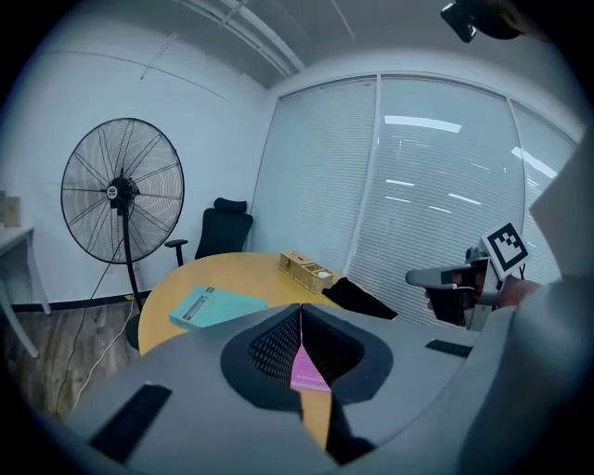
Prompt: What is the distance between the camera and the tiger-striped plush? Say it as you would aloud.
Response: no tiger-striped plush visible

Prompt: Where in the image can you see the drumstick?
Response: drumstick not found

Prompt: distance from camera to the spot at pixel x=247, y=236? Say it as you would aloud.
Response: one hundred thirty-seven centimetres

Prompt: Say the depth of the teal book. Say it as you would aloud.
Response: thirty-four centimetres

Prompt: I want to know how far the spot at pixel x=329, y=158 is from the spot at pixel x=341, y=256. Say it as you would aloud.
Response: seventy-one centimetres

